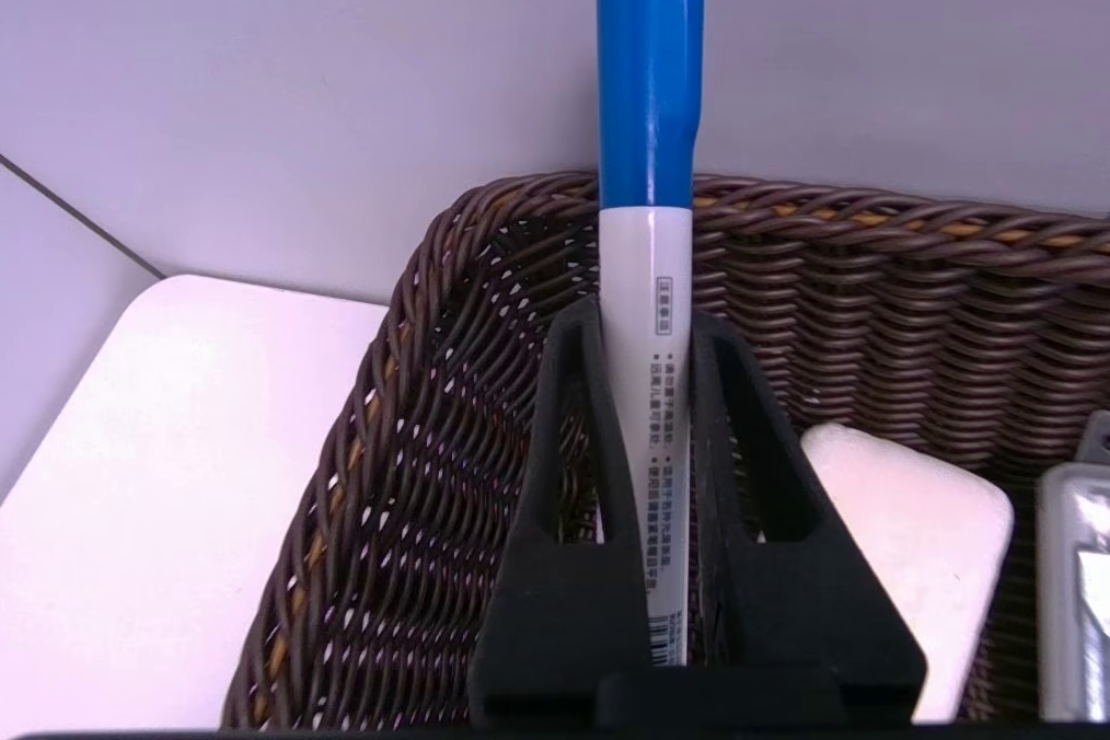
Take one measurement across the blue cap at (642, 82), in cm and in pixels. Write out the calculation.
True span ~ 1.7 cm
Opposite edges: (599, 82), (700, 82)
Apparent span = 700 - 599 = 101 px
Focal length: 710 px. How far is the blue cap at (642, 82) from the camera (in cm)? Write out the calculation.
Distance = focal length * true span / apparent span = 710 * 1.7 / 101 = 12.0 cm
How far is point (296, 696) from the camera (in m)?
0.15
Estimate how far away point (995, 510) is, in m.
0.19
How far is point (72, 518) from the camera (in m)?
0.31
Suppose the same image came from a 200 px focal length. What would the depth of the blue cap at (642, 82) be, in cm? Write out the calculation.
Distance = focal length * true span / apparent span = 200 * 1.7 / 101 = 3.4 cm
